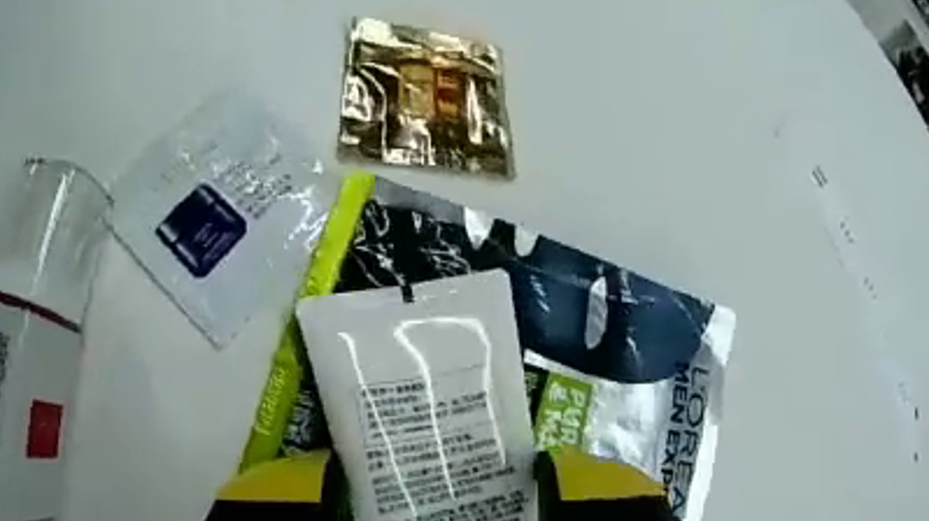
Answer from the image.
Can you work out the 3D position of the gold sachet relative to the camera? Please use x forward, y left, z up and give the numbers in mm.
(181, 3, 55)
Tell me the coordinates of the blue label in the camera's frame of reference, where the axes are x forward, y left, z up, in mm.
(140, 66, 7)
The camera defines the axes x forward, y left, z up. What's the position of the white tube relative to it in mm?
(122, 6, -50)
